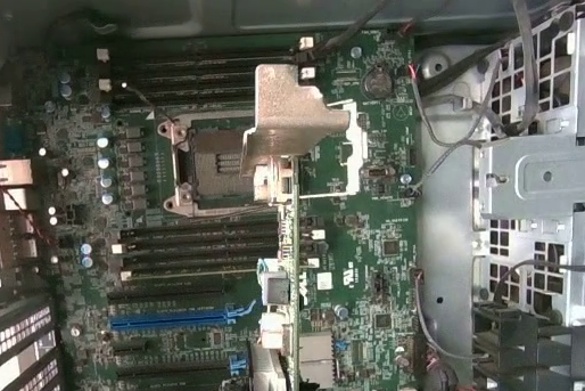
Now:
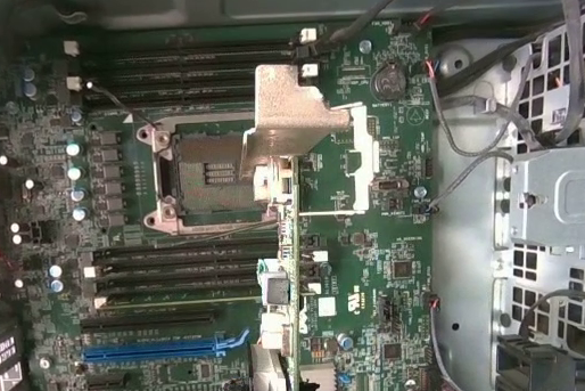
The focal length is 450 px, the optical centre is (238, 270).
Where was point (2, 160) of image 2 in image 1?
[42, 151]
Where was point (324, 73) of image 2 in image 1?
[321, 75]
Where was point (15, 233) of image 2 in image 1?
[52, 215]
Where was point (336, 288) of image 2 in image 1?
[332, 264]
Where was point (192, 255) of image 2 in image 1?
[206, 235]
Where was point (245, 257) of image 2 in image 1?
[252, 236]
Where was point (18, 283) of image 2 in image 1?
[54, 259]
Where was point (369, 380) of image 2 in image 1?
[363, 347]
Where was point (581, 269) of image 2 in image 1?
[543, 242]
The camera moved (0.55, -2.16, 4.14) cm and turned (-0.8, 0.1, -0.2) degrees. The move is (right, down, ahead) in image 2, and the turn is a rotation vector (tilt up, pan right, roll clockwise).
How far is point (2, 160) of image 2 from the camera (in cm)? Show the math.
In image 1: (42, 151)
Lens distortion: small
With the camera's turn undone = (42, 151) rotated by (0.8, -0.1, 0.2) degrees = (41, 143)
Disparity in x = 41 - 2 = 39 px
Pixels from centre = 41 - 238 = -197 px
Depth = (focal length * move right - pixels from centre * move ahead) / disparity = (450 * 0.55 - (-197) * 4.14) / 39 = (247.5 - (-815.58)) / 39 = 1063.08 / 39 = 27.3 cm
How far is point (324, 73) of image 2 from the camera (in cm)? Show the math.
In image 1: (321, 75)
Lens distortion: small
With the camera's turn undone = (321, 75) rotated by (0.8, -0.1, 0.2) degrees = (321, 68)
Disparity in y = 68 - 73 = -5 px, too small to triangulate
Estimated depth ≈ 28.8 cm
